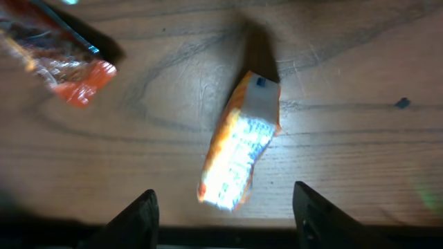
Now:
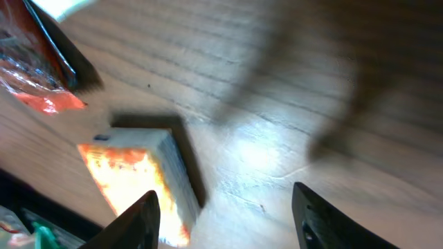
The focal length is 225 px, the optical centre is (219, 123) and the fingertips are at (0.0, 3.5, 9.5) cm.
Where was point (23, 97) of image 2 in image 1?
[62, 89]
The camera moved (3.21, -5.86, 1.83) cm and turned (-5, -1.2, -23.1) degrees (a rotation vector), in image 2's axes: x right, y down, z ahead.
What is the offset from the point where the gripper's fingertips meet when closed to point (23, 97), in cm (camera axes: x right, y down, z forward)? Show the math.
Same point in image 1: (62, 89)
Lens distortion: small
Corrected for the turn = (62, 89) rotated by (5, 1.2, 23.1) degrees = (94, 10)
Disparity in y = 10 − 97 = -87 px
Pixels from centre = 10 − 123 = -113 px
Depth = (focal length × move down − pixels from centre × move ahead) / disparity = (225 × (-5.86) − (-113) × 1.83) / (-87) = (-1318.5 − (-206.79)) / (-87) = -1111.71 / (-87) = 12.8 cm
Right of the camera ≈ -11.3 cm
Down from the camera ≈ -1.5 cm
From the fingertips = (right, down, depth) − fingertips = (-11.3, -1.5, 12.8) − (0.0, 3.5, 9.5) = (-11.3, -5.0, 3.3) cm
If I closed now, would that point be between the fingertips? no
